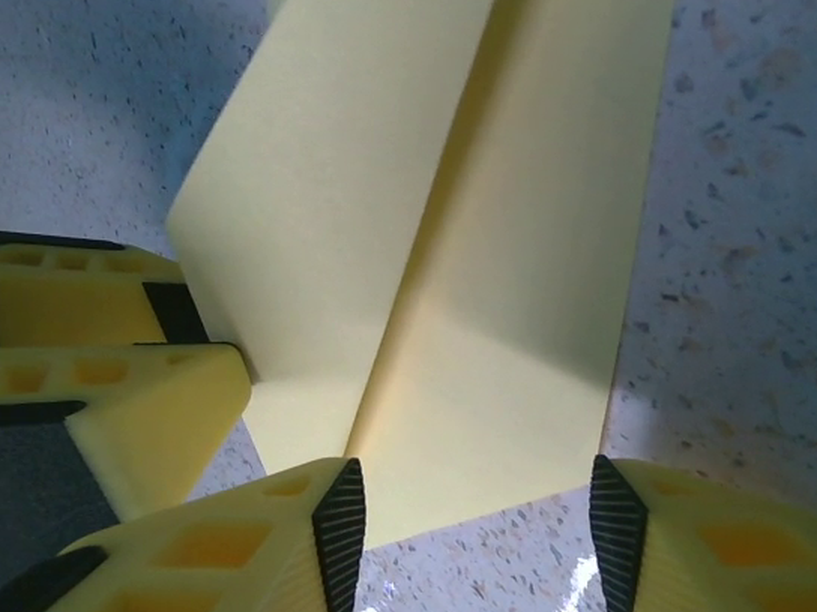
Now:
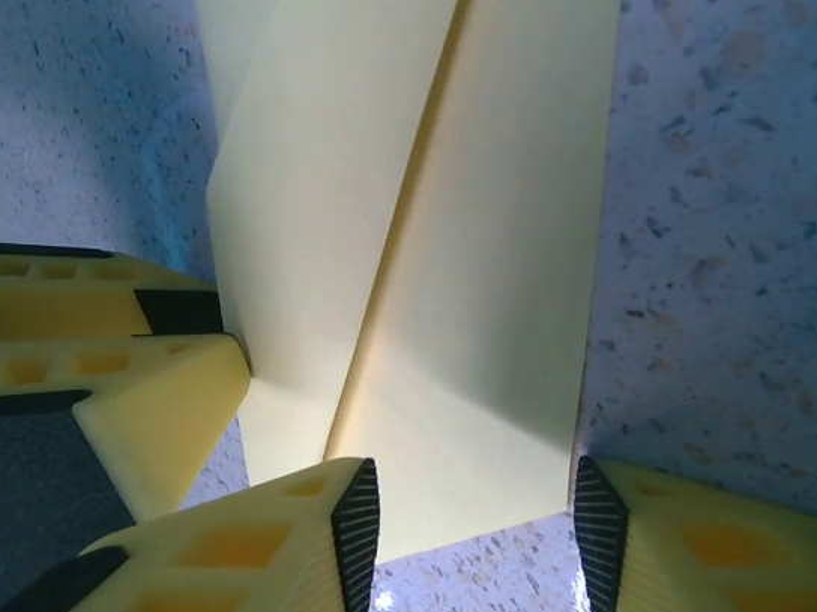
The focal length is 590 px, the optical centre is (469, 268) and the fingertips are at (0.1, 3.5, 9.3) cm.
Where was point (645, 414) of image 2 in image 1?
[674, 391]
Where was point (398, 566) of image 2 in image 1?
[422, 541]
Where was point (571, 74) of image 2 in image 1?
[622, 81]
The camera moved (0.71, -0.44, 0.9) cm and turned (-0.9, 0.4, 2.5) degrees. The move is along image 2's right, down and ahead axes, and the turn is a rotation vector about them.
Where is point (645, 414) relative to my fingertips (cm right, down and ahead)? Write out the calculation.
Same point in image 1: (674, 391)
Lens distortion: small
With the camera's turn undone = (674, 391) rotated by (0.9, -0.4, -2.5) degrees = (674, 372)
Parallax in y = 372 - 414 = -42 px
Pixels from centre = 372 - 268 = 104 px
Depth = (focal length · move down - pixels from centre · move ahead) / parallax = (590 · (-0.44) - 104 · 0.9) / (-42) = (-259.6 - 93.6) / (-42) = -353.2 / (-42) = 8.4 cm
Right of the camera = (x - centre x) · depth / focal length = (645 - 469) · 8.4 / 590 = 2.5 cm
Down from the camera = (y - centre y) · depth / focal length = (414 - 268) · 8.4 / 590 = 2.1 cm
From the fingertips = (right, down, depth) - fingertips = (2.5, 2.1, 8.4) - (0.1, 3.5, 9.3) = (2.4, -1.4, -0.9) cm
Between the fingers? maybe
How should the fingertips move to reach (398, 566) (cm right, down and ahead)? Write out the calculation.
Same point in image 1: (422, 541)
Lens distortion: small
With the camera's turn undone = (422, 541) rotated by (0.9, -0.4, -2.5) degrees = (430, 532)
Parallax in y = 532 - 566 = -34 px
Pixels from centre = 532 - 268 = 264 px
Depth = (focal length · move down - pixels from centre · move ahead) / parallax = (590 · (-0.44) - 264 · 0.9) / (-34) = (-259.6 - 237.6) / (-34) = -497.2 / (-34) = 14.6 cm
Right of the camera = (x - centre x) · depth / focal length = (398 - 469) · 14.6 / 590 = -1.8 cm
Down from the camera = (y - centre y) · depth / focal length = (566 - 268) · 14.6 / 590 = 7.4 cm
From the fingertips = (right, down, depth) - fingertips = (-1.8, 7.4, 14.6) - (0.1, 3.5, 9.3) = (-1.9, 3.9, 5.3) cm
Between the fingers? no
